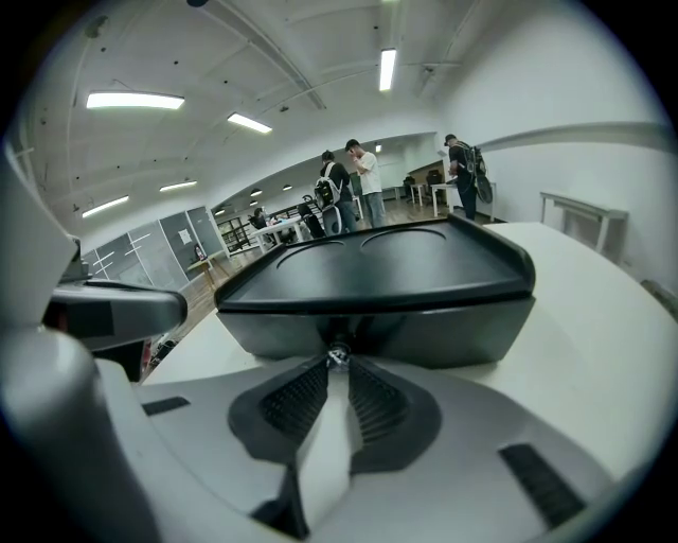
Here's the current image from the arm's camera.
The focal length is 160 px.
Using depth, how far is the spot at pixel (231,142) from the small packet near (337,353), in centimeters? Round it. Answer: 578
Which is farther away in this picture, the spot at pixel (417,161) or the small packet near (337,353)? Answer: spot at pixel (417,161)
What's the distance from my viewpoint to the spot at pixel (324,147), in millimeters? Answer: 3470
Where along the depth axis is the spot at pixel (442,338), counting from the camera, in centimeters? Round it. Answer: 8
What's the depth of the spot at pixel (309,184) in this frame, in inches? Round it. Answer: 174
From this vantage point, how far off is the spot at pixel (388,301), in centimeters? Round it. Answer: 8
